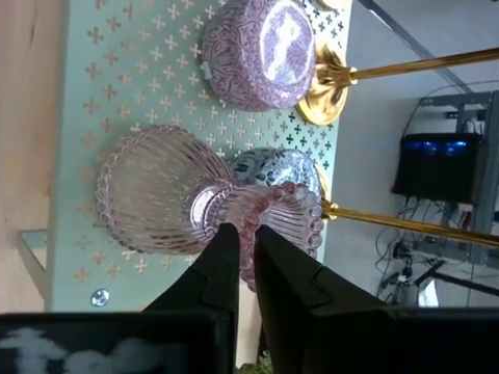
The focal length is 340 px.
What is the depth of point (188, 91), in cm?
18.4
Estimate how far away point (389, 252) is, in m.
2.571
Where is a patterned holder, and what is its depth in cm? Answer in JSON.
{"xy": [259, 60], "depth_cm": 15.8}
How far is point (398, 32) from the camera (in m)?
2.298
